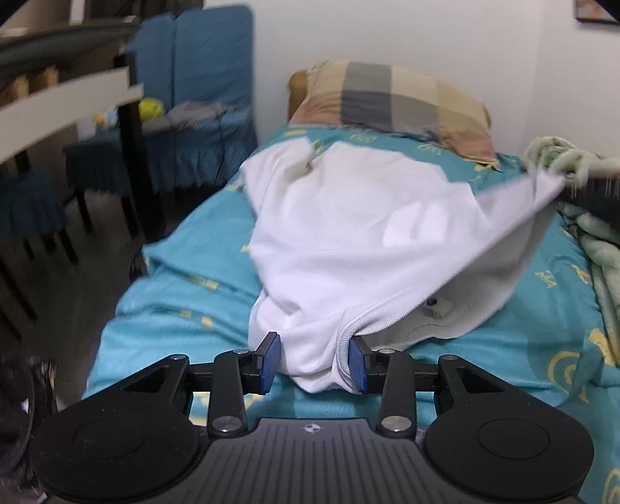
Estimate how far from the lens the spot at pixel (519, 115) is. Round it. 100 cm
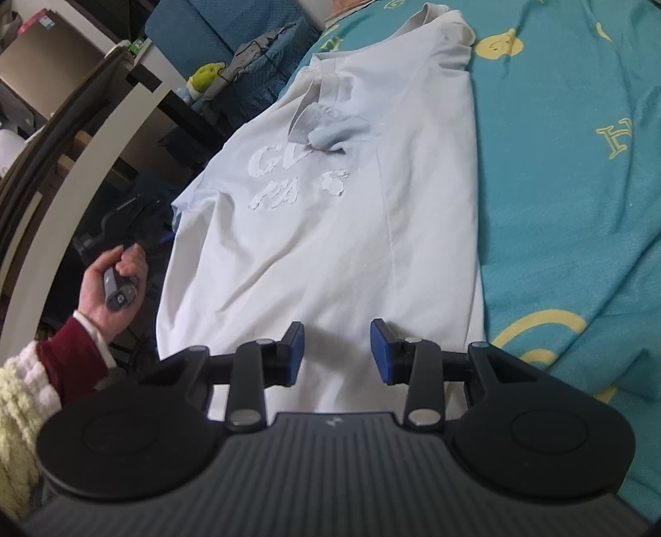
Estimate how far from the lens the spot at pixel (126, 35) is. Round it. 112 cm
